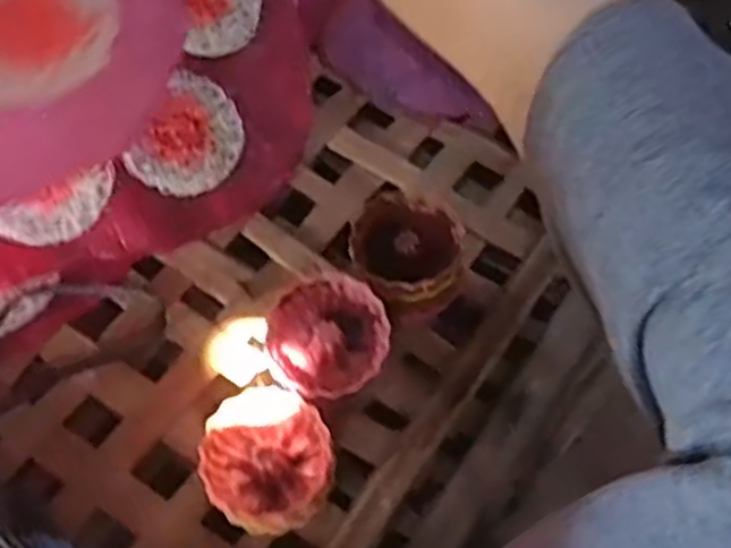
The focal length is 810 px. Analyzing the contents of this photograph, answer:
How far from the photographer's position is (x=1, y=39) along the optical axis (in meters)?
0.319

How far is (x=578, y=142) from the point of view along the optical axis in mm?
281

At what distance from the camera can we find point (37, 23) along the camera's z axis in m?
0.323

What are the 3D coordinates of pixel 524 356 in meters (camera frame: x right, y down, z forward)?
(0.096, 0.050, 0.484)

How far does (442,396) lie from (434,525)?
0.229ft

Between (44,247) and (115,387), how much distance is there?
9.3 cm

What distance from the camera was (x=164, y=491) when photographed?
0.435m

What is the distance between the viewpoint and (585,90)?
284 millimetres

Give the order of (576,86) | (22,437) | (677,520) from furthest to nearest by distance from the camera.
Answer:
(22,437) > (576,86) > (677,520)

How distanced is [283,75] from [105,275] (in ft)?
0.567

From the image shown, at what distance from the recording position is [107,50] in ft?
1.049

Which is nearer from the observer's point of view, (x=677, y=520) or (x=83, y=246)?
(x=677, y=520)

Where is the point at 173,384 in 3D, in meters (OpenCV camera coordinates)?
(-0.107, 0.062, 0.459)

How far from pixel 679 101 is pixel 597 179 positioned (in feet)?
0.120

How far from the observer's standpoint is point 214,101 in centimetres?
51.9

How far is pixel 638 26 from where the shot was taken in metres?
0.283

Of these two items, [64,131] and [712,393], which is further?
[64,131]

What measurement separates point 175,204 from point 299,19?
15.7 centimetres

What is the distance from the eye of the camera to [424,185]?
1.704 feet

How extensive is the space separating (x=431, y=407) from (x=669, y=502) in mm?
231

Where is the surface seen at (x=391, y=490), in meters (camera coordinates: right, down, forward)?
(0.014, 0.114, 0.425)

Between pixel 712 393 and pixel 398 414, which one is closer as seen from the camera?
pixel 712 393

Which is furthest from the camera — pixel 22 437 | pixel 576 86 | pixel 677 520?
pixel 22 437
